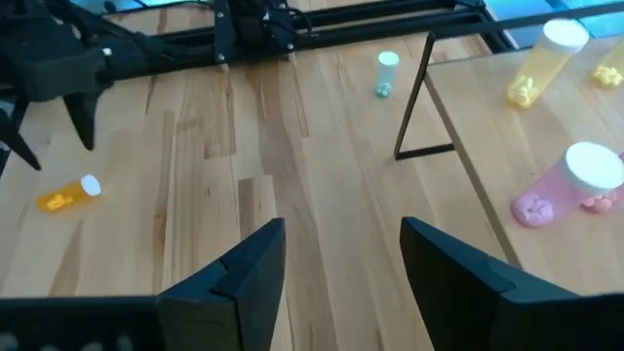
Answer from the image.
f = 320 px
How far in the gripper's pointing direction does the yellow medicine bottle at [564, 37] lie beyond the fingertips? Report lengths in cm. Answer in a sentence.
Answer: The forward distance from the fingertips along the approach axis to the yellow medicine bottle at [564, 37] is 12.3 cm.
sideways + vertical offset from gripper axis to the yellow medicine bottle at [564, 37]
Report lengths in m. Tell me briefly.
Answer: You'd move 0.147 m to the right and 0.068 m up.
